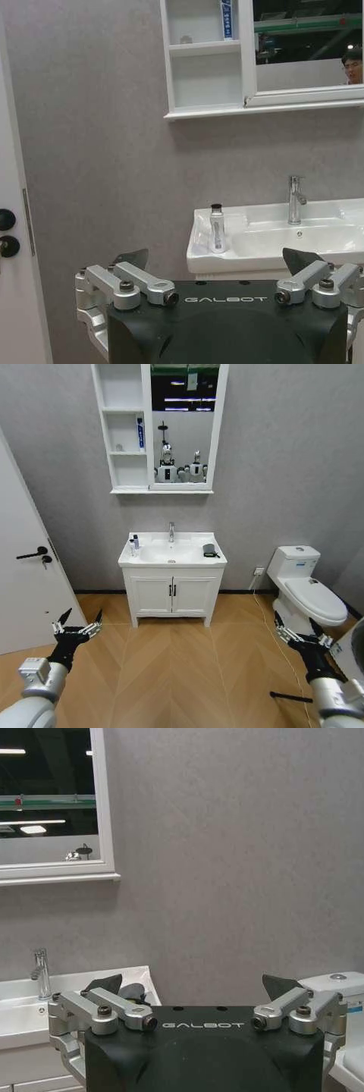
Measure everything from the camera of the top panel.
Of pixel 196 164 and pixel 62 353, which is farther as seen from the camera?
pixel 62 353

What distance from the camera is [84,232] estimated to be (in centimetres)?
132.0

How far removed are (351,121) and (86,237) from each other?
1213 mm

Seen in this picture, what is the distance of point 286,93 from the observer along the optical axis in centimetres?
105.8

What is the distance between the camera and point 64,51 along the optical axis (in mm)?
1227

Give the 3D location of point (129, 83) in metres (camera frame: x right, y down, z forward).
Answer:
(-0.210, -0.396, 1.220)

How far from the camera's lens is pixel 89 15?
119.9 cm

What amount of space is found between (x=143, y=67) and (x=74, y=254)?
849 mm

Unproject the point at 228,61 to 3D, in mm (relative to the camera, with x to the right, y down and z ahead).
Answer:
(185, -474, 1167)

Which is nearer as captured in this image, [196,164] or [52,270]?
[196,164]

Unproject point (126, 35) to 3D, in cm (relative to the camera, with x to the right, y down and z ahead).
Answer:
(-21.9, -58.1, 119.6)

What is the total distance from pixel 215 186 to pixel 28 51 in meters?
0.935

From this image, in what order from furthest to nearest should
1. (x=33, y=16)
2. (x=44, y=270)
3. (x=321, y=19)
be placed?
(x=44, y=270), (x=33, y=16), (x=321, y=19)

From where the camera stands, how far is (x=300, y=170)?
1199 millimetres

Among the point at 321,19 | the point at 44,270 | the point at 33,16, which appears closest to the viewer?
the point at 321,19

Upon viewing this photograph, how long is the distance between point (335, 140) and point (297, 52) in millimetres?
377

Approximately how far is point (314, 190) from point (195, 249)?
630mm

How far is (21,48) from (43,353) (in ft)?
3.674

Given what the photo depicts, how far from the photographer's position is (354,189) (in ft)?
3.904

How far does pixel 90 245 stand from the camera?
52.17 inches

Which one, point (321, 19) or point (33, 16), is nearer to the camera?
point (321, 19)

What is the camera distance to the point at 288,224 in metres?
1.155

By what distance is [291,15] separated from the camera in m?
1.048
